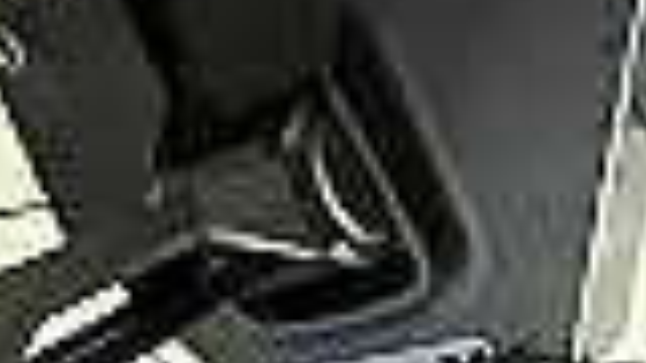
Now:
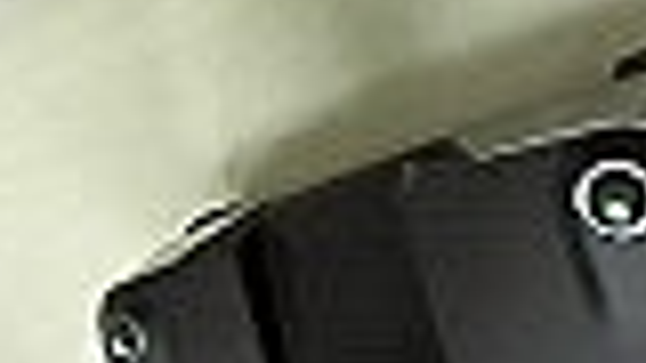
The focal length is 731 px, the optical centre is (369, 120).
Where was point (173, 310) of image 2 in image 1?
[42, 5]
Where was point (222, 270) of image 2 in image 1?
out of view
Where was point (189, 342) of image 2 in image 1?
[64, 38]
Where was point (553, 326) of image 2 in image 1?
out of view
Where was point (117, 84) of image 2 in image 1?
out of view
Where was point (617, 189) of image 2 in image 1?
out of view
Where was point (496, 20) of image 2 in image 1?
out of view
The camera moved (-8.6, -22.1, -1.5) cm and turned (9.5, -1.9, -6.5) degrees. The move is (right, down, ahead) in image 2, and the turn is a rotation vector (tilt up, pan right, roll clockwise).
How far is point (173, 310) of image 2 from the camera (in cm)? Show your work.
In image 1: (42, 5)
Lens distortion: small
Without the rotation = (42, 5) rotated by (-9.5, 1.9, 6.5) degrees = (83, 94)
Shift in y = 94 - 310 = -216 px
Pixels from centre = 94 - 120 = -26 px
Depth = (focal length · move down - pixels from centre · move ahead) / shift = (731 · (-22.1) - (-26) · (-1.5)) / (-216) = (-16155.1 - 39) / (-216) = -16194.1 / (-216) = 75.0 cm
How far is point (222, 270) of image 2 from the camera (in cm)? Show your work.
In image 1: out of view, so can't triangulate
Depth by eye ≈ 71.9 cm
